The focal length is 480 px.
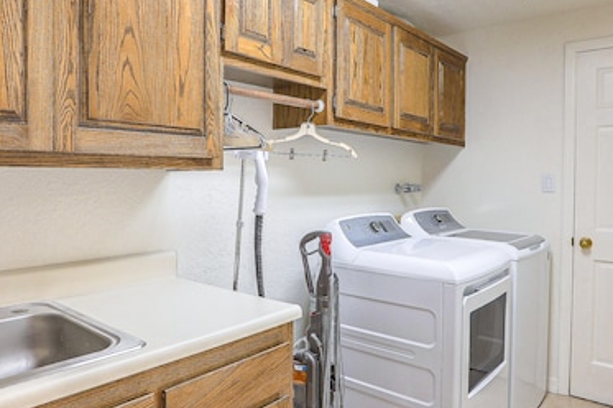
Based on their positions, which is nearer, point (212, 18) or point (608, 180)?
point (212, 18)

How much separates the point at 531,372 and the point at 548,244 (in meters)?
0.79

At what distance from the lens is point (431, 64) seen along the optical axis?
2827 mm

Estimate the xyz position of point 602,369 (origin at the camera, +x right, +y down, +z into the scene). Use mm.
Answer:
(1722, 964, 2977)

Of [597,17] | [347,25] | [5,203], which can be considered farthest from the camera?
[597,17]

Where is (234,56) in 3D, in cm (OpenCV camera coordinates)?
(-25, -50, 159)

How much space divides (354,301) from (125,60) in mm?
1488

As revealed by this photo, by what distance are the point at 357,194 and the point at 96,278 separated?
5.64 feet

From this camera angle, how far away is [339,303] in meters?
2.26

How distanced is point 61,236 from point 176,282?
432 millimetres

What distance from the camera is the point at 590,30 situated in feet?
9.57

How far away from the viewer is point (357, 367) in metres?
2.24

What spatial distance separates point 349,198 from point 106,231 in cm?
155

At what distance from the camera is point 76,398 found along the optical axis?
93 cm

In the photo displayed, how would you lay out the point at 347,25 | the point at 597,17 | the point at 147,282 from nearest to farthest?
the point at 147,282 → the point at 347,25 → the point at 597,17

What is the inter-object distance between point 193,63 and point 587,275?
2.71 metres

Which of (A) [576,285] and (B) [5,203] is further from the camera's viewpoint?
(A) [576,285]

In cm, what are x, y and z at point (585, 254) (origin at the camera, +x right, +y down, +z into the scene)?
(166, 29, 301)

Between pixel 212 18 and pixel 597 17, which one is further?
pixel 597 17

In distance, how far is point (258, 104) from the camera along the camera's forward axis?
2203 millimetres

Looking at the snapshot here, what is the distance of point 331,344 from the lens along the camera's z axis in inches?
82.9

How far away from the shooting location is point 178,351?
110cm

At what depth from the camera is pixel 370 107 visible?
2.30 m
